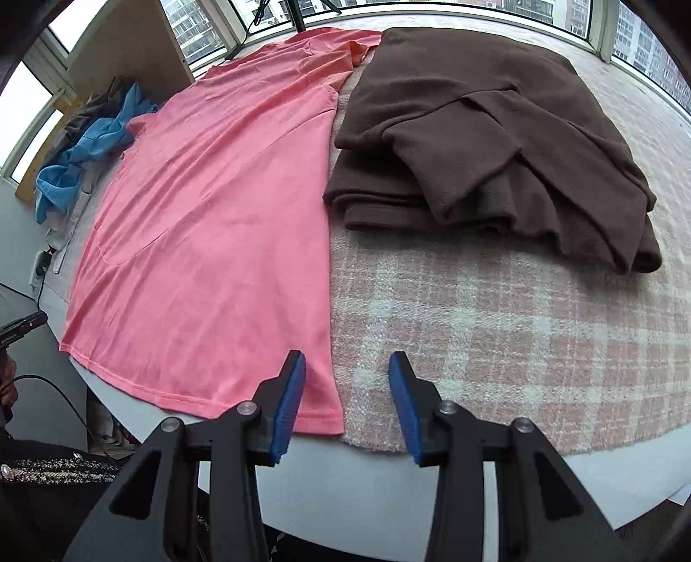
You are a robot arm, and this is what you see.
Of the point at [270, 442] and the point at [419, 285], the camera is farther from the point at [419, 285].
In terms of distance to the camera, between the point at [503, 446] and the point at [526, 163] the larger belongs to the point at [526, 163].
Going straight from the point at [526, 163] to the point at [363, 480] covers 8.3 inches.
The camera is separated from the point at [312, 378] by 5.2 inches.
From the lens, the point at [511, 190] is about 4.6 inches away.
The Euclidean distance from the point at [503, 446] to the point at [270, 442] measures 2.8 inches.
